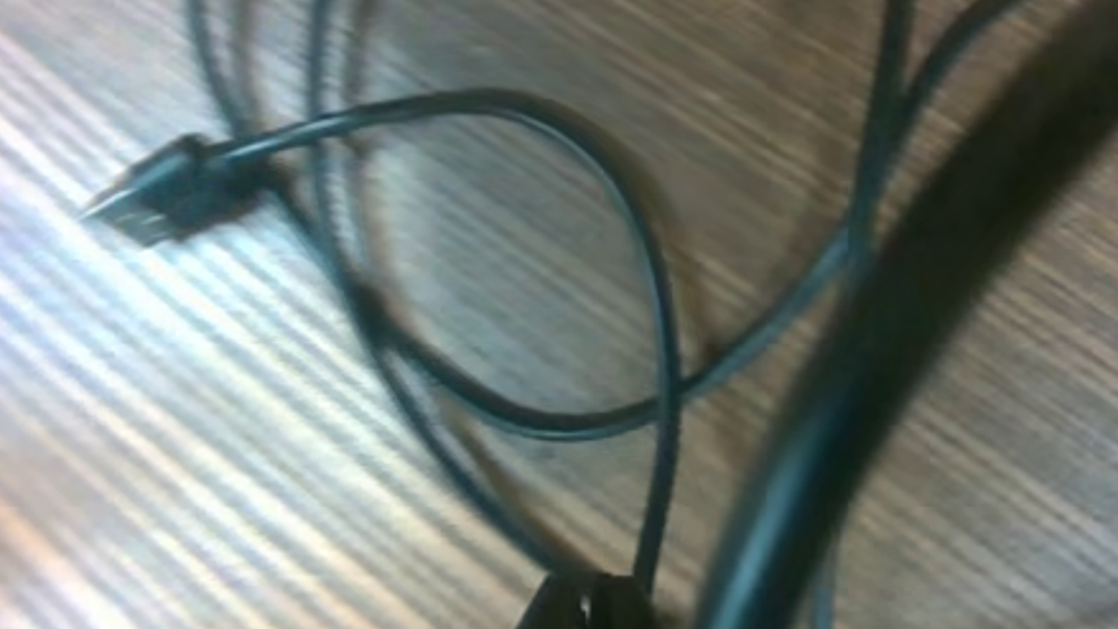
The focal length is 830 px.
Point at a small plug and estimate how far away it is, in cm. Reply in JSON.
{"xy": [182, 189], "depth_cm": 15.0}
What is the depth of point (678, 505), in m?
0.133
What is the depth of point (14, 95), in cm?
16.2
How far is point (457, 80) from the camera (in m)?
0.132
